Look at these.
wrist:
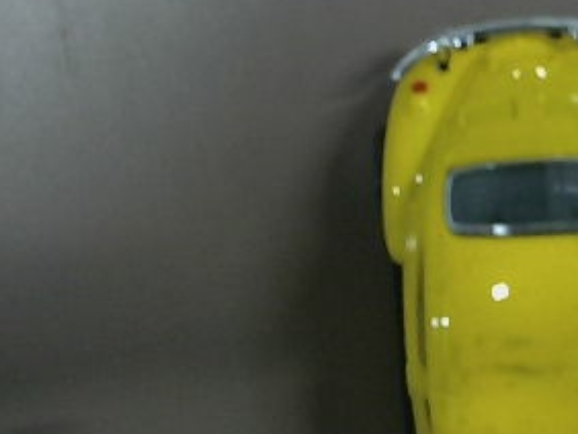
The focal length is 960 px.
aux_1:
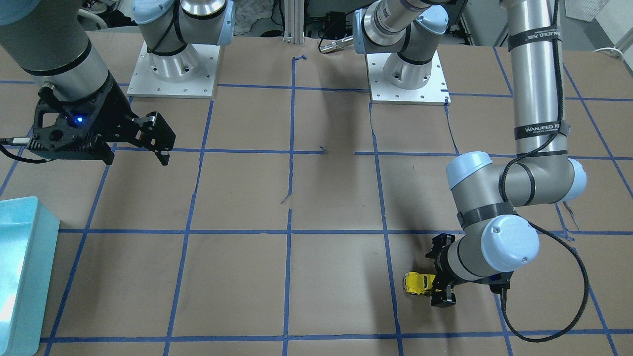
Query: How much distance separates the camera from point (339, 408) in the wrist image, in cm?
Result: 18.4
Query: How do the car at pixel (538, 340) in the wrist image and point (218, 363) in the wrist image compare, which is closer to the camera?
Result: car at pixel (538, 340) in the wrist image
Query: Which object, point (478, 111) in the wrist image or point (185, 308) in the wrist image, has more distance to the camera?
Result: point (185, 308) in the wrist image
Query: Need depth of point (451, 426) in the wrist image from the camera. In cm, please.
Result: 14.5
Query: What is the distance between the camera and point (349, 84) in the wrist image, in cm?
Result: 16.5
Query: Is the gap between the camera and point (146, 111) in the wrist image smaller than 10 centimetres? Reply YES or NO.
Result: NO.
